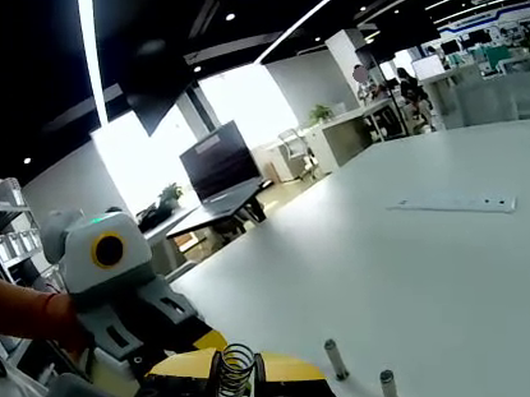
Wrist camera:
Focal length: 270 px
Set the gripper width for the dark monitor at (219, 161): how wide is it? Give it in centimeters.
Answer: 22 cm
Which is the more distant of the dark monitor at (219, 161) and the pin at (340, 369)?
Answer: the dark monitor
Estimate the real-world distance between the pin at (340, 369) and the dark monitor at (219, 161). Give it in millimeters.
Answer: 897 mm
